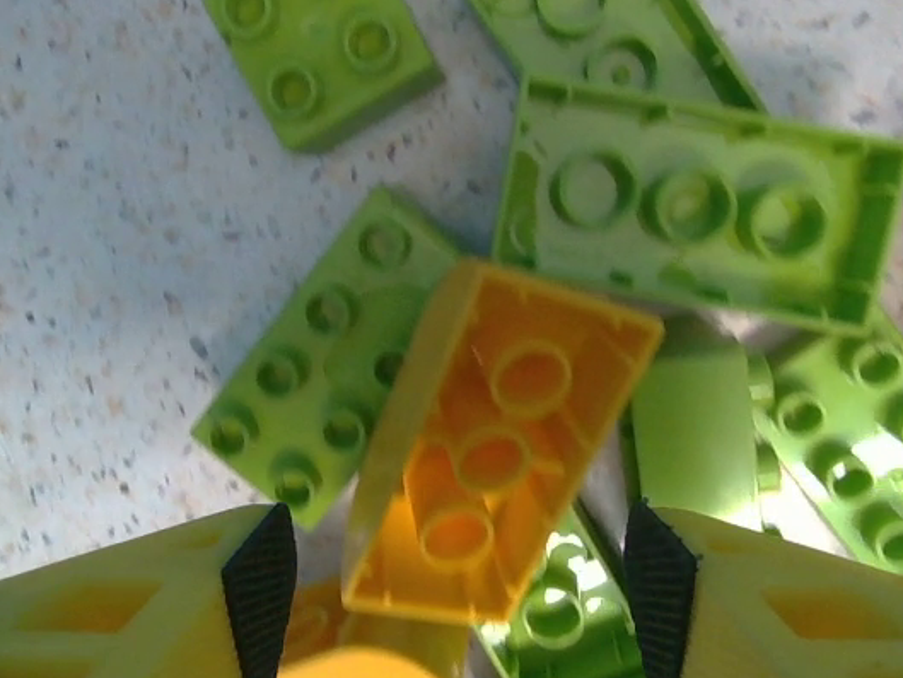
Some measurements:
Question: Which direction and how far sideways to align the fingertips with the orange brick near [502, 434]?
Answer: For the fingers to line up with the orange brick near [502, 434], the hand should shift 0.7cm right.

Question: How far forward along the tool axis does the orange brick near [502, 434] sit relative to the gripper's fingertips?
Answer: In the pointing direction, the distance still to close between the jaws and the orange brick near [502, 434] is 1.8cm.

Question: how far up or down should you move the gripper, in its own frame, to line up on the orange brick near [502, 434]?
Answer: For the arm to point straight at the orange brick near [502, 434], its up/down shift in the gripper's own frame is 0.4cm up.

